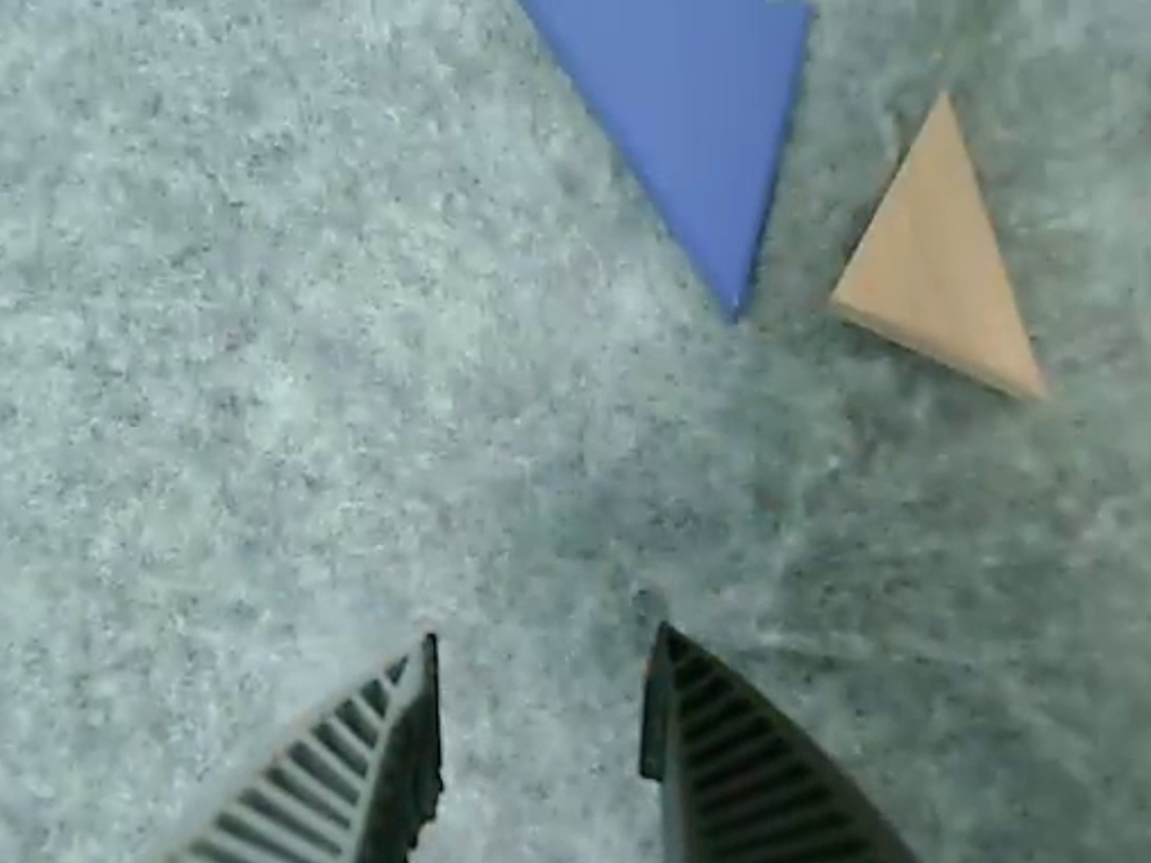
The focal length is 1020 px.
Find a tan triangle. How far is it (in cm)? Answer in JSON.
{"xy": [945, 257], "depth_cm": 14.4}
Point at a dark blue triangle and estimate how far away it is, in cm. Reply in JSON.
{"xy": [695, 91], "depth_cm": 14.8}
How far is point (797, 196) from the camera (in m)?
0.154
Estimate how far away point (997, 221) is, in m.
0.150
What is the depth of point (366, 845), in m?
0.093
